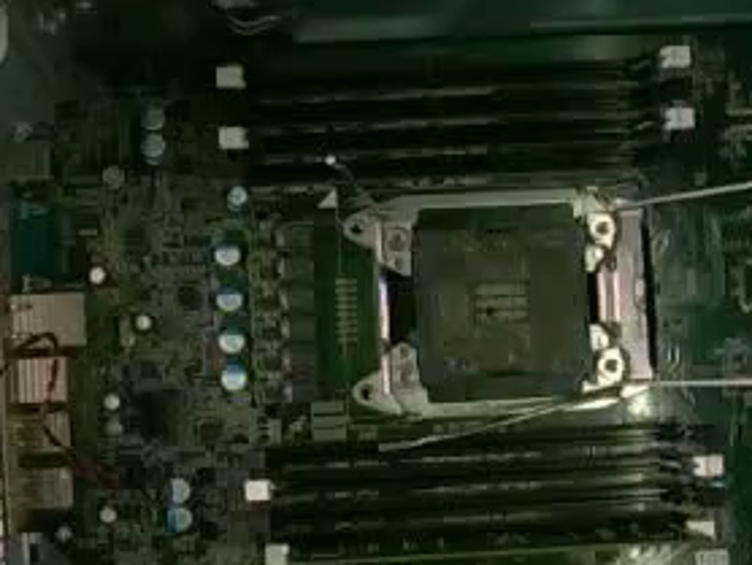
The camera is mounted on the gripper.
For the black socket, the width is 0.056 m.
Between the green main board at (198, 482) and the black socket at (490, 298), the distance is 0.116 m.
